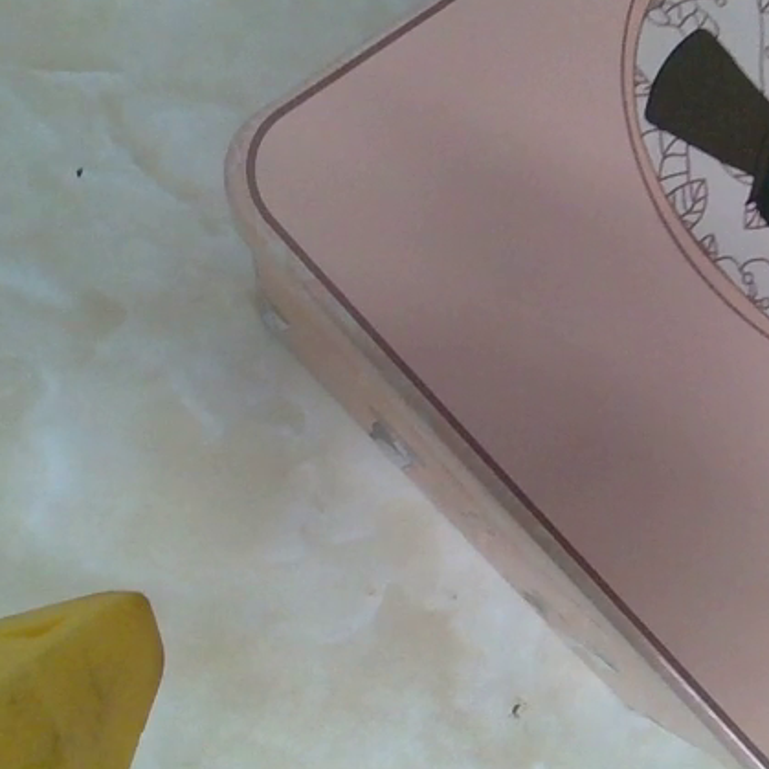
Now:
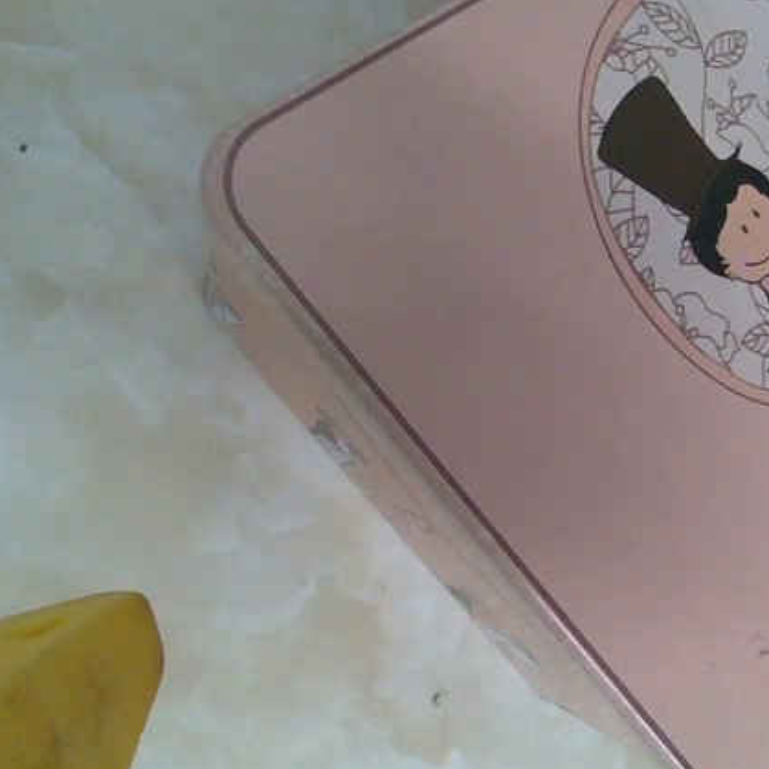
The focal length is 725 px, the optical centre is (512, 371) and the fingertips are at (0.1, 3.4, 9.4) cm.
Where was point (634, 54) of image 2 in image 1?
[679, 6]
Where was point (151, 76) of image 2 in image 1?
[195, 90]
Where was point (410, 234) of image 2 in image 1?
[443, 215]
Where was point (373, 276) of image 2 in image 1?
[406, 262]
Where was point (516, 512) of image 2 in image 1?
[576, 508]
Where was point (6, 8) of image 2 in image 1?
[58, 40]
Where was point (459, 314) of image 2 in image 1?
[501, 297]
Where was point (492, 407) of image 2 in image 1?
[542, 395]
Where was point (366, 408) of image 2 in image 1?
[406, 401]
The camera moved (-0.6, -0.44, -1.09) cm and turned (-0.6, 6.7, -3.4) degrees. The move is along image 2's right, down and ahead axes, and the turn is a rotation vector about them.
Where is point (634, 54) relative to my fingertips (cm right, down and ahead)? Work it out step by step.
Same point in image 1: (679, 6)
Lens distortion: small
With the camera's turn undone = (679, 6) rotated by (0.6, -6.7, 3.4) degrees = (613, 12)
Parallax in y = 12 - 54 = -42 px
Pixels from centre = 12 - 371 = -359 px
Depth = (focal length · move down - pixels from centre · move ahead) / parallax = (725 · (-0.44) - (-359) · (-1.09)) / (-42) = (-319 - 391.31) / (-42) = -710.31 / (-42) = 16.9 cm
Right of the camera = (x - centre x) · depth / focal length = (634 - 512) · 16.9 / 725 = 2.8 cm
Down from the camera = (y - centre y) · depth / focal length = (54 - 371) · 16.9 / 725 = -7.4 cm
Offset = (right, down, depth) - fingertips = (2.8, -7.4, 16.9) - (0.1, 3.4, 9.4) = (2.7, -10.8, 7.5) cm
Between the fingers? no
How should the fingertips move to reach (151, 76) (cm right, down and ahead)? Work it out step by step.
Same point in image 1: (195, 90)
Lens distortion: small
With the camera's turn undone = (195, 90) rotated by (0.6, -6.7, 3.4) degrees = (106, 42)
Parallax in x = 106 - 151 = -45 px
Pixels from centre = 106 - 512 = -406 px
Depth = (focal length · move right - pixels from centre · move ahead) / parallax = (725 · (-0.6) - (-406) · (-1.09)) / (-45) = (-435 - 442.54) / (-45) = -877.54 / (-45) = 19.5 cm
Right of the camera ≈ -9.9 cm
Down from the camera ≈ -8.0 cm
Offset = (right, down, depth) - fingertips = (-9.9, -8.0, 19.5) - (0.1, 3.4, 9.4) = (-10.0, -11.4, 10.1) cm
Between the fingers? no
